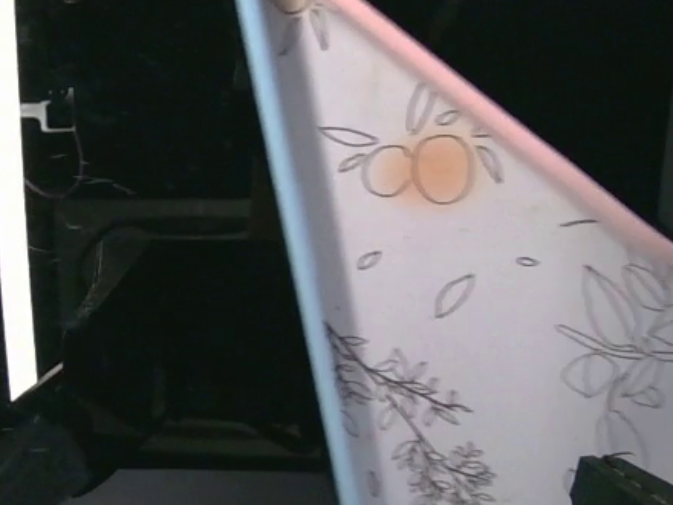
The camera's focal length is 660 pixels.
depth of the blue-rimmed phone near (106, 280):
12.2 cm
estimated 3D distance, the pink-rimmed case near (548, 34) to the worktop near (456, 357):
6.1 cm
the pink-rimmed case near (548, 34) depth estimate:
11.8 cm
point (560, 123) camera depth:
12.2 cm
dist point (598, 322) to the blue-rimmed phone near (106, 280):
9.5 cm
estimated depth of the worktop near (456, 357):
13.2 cm
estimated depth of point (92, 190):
11.8 cm
